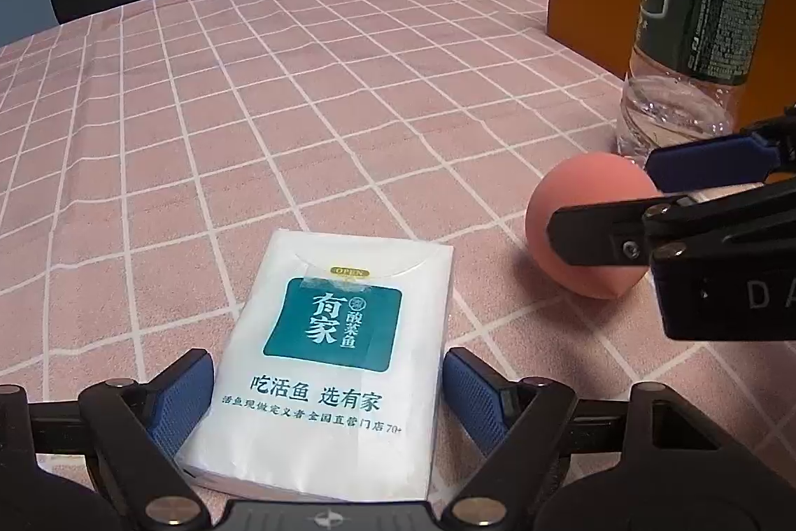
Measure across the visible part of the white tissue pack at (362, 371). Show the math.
Real span ≈ 6.2 cm
Edge pixels: (222, 357), (439, 380)
Span in pixels = √((439 - 222)² + (380 - 357)²) = 218 px
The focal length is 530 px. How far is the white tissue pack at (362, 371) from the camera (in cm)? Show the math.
Depth = focal length · real span / span in pixels = 530 · 6.2 / 218 = 15.1 cm
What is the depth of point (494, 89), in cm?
30.9
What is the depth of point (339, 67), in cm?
34.8
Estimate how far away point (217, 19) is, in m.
0.460
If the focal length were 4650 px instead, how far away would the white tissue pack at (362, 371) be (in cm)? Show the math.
Depth = focal length · real span / span in pixels = 4650 · 6.2 / 218 = 132.2 cm
